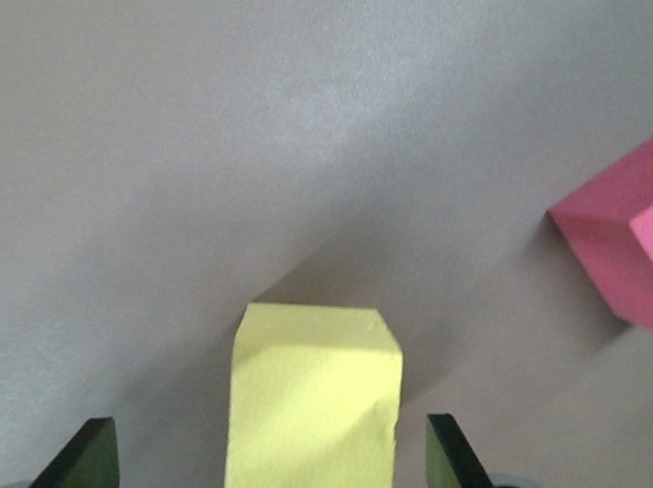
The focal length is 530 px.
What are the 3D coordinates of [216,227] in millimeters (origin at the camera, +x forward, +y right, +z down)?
(233, -49, -8)

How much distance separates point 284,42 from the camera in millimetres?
224

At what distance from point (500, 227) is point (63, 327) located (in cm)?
20.3

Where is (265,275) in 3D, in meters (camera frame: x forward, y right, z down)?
(0.236, -0.028, 0.014)

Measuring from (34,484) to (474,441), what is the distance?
19.6cm

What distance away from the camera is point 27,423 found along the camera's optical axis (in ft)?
0.789

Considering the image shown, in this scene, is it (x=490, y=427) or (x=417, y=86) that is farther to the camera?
(x=490, y=427)

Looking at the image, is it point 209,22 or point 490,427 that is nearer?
point 209,22

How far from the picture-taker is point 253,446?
178mm

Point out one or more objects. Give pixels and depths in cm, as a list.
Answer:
- yellow block (311,408): 17.7 cm

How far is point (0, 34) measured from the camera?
21.7 centimetres

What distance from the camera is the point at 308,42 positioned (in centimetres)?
22.4

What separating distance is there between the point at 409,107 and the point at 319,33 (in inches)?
1.99

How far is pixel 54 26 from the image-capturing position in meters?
0.218

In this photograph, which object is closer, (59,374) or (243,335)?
(243,335)

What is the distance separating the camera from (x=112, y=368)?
239 mm

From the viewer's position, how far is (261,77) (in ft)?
0.739

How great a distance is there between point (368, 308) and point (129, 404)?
11.9 cm
